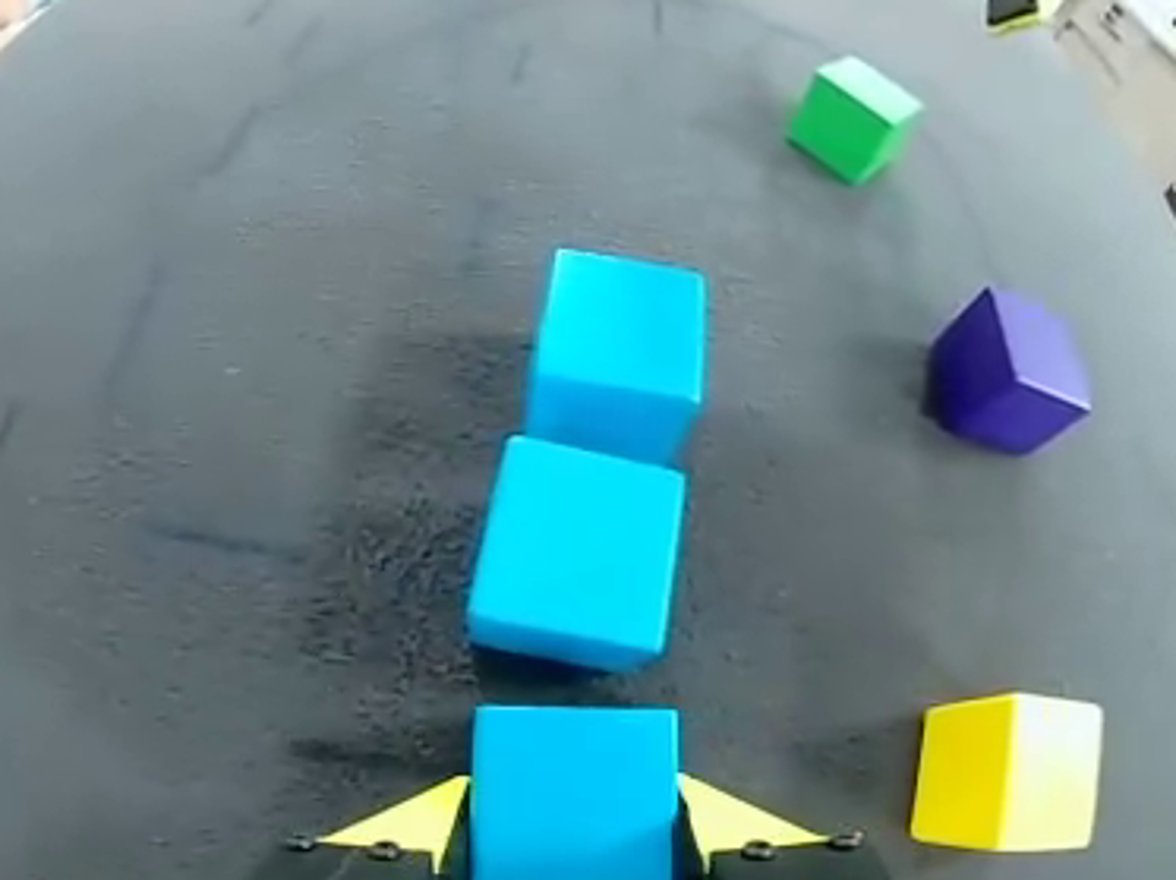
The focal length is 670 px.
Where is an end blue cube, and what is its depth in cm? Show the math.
Pixel: (619, 361)
Endpoints: (538, 344), (703, 372)
Apparent size = sqrt((703 - 538)**2 + (372 - 344)**2) = 167 px
Real size ~ 3.0 cm
Depth = focal length * real size / apparent size = 670 * 3.0 / 167 = 12.0 cm
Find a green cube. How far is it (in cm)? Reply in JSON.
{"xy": [859, 118], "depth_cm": 16.2}
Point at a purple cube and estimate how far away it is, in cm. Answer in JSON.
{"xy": [1013, 392], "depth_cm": 13.3}
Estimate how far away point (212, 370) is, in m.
0.136
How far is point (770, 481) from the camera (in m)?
0.144
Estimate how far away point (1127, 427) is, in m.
0.173
